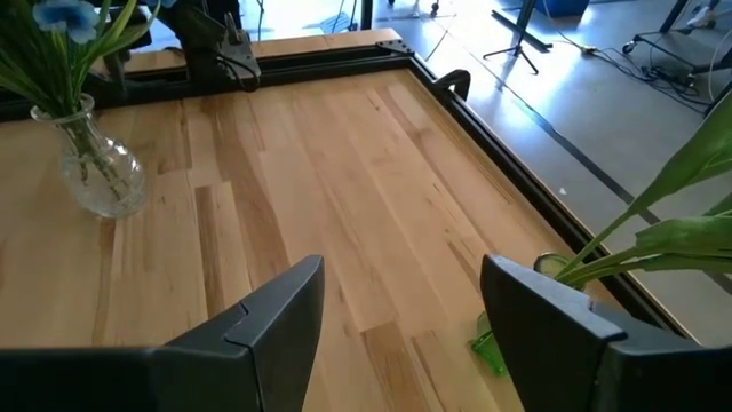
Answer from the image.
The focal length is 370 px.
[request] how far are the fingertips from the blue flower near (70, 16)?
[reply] 304 millimetres.
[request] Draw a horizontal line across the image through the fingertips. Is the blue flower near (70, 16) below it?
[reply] No.
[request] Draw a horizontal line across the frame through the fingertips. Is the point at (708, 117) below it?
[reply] No.
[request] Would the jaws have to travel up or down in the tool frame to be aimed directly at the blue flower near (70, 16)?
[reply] Up.
